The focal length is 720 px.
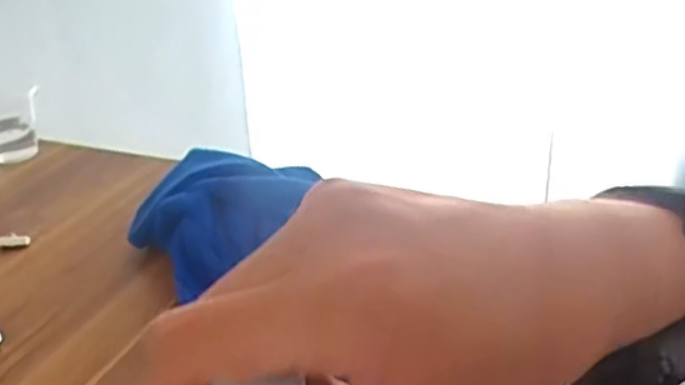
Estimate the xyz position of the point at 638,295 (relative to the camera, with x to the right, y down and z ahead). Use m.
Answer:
(0.087, 0.030, 0.213)

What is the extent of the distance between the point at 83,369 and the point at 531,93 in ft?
2.90

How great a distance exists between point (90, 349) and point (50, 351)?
0.03 metres

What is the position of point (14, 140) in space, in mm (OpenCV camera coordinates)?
(-383, -61, 841)

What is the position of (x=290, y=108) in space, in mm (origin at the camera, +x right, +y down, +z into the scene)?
(-108, -176, 1501)

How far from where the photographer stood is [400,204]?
0.583ft

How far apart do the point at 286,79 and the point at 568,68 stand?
56.9 cm

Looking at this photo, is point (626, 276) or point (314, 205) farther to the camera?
point (626, 276)

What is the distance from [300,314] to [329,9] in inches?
41.90

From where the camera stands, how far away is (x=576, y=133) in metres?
1.35

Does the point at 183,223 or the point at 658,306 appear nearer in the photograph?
the point at 658,306

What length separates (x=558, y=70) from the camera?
1123mm

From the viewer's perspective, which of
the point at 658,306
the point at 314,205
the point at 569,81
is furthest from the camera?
the point at 569,81

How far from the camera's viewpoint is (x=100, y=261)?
61.1 cm

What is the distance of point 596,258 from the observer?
0.706 feet

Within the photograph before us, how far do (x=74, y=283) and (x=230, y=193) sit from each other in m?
0.15

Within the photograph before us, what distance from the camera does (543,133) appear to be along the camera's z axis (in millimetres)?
1289

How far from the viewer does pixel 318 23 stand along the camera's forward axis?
124.2cm

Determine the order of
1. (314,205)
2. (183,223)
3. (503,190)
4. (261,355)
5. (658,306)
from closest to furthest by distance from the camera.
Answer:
1. (261,355)
2. (314,205)
3. (658,306)
4. (183,223)
5. (503,190)

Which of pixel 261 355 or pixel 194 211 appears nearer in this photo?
pixel 261 355

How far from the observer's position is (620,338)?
20.6 centimetres

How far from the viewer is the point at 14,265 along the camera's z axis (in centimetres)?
61.4

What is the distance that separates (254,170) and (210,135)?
0.61 metres
